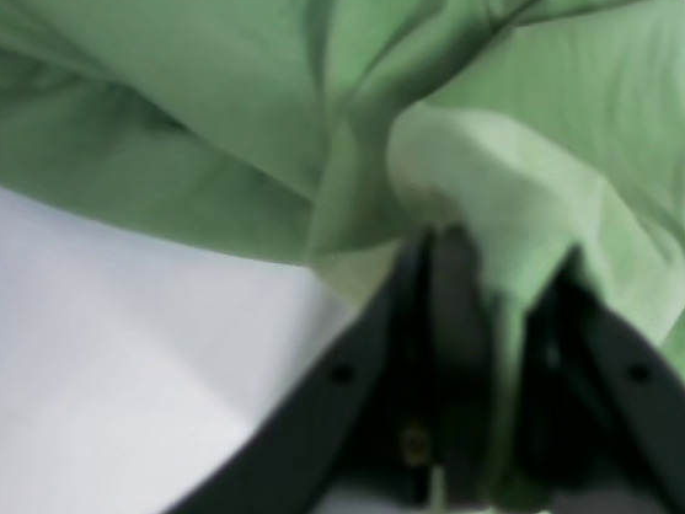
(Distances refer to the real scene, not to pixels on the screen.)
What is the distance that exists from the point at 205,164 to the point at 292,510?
0.921 feet

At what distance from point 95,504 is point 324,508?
10.60 inches

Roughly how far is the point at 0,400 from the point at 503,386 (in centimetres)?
27.5

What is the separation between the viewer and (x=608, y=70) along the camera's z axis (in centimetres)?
30.4

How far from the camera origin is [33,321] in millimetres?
318

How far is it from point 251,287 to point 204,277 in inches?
0.80

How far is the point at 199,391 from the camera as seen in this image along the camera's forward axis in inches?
12.36

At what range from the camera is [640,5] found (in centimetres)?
31.1

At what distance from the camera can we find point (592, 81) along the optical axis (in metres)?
0.303

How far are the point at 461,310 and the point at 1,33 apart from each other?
0.957 feet

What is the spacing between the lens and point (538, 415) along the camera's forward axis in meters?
0.094

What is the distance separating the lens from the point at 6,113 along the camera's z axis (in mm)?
331

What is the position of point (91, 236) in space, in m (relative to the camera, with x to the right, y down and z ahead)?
(-0.105, -0.008, 0.326)

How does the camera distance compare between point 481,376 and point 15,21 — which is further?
point 15,21

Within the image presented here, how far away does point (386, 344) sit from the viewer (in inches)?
3.59

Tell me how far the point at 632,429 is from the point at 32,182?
0.307m

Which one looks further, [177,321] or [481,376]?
[177,321]

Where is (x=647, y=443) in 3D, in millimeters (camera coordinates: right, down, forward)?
(32, 20, 65)

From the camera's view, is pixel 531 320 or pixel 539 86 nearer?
pixel 531 320

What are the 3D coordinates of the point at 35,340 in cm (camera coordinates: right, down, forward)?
(-12.5, 3.6, 31.6)

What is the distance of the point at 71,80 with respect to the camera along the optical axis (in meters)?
0.334
